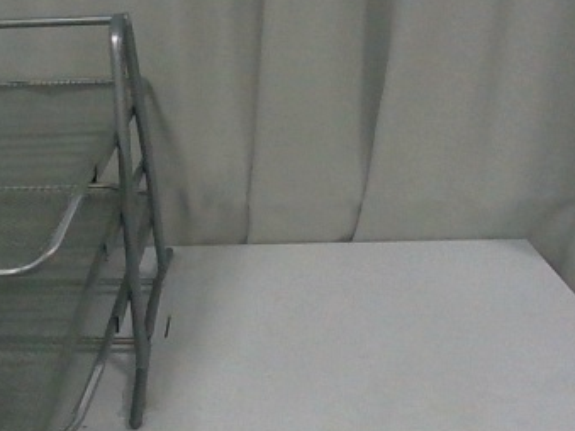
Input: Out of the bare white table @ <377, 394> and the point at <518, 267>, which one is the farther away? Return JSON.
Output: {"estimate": "point at <518, 267>"}
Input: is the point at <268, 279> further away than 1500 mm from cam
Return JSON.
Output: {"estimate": false}
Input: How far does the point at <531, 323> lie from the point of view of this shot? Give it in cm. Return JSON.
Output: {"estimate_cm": 61.1}
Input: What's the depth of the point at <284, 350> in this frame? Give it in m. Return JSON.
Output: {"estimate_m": 0.558}
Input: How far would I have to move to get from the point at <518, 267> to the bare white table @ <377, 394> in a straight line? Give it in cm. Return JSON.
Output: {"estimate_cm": 25.4}
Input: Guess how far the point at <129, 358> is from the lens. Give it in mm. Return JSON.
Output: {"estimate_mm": 532}
